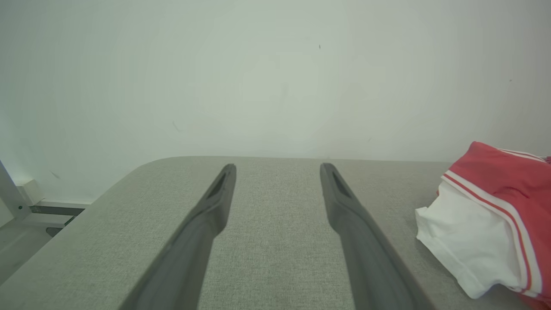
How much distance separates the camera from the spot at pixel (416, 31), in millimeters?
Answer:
526 millimeters
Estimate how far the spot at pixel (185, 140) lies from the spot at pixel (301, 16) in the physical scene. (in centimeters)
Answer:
48 centimeters
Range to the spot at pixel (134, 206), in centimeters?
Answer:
33 centimeters
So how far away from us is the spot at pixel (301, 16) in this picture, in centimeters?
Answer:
51 centimeters
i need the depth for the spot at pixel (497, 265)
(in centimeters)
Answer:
20 centimeters
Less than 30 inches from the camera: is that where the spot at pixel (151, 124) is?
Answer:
yes
